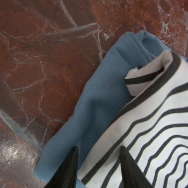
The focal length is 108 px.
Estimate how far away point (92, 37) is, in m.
0.120
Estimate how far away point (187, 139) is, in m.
0.103
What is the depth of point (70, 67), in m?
0.114
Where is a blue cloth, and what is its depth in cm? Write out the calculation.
Pixel: (103, 95)
Endpoints: (41, 179), (151, 34)
Size in pixels = √((151 - 41)² + (179 - 34)²) = 182 px
Actual size ≈ 18.1 cm
Distance = focal length × actual size / size in pixels = 108 × 18.1 / 182 = 10.7 cm
